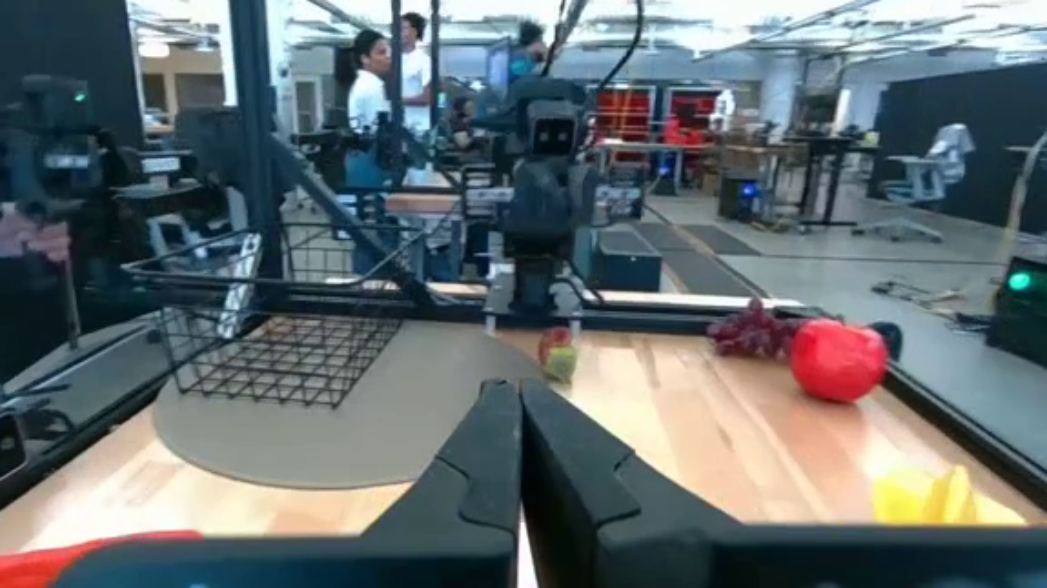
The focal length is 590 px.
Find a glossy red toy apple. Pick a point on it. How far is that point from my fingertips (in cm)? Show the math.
Where the fingertips would meet: at (523, 410), depth ≈ 10.9 cm
Glossy red toy apple: at (836, 350), depth ≈ 54.5 cm
Forward = object depth - fingertip depth = 54.5 - 10.9 = 43.6 cm
Right of the fingertips ≈ 33.7 cm
Down from the fingertips ≈ 1.9 cm
Distance = √(forward² + right² + down²) = √(43.6² + 33.7² + 1.9²) = 55.1 cm
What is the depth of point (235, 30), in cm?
70.1
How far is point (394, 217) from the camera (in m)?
2.232
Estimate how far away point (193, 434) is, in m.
0.490
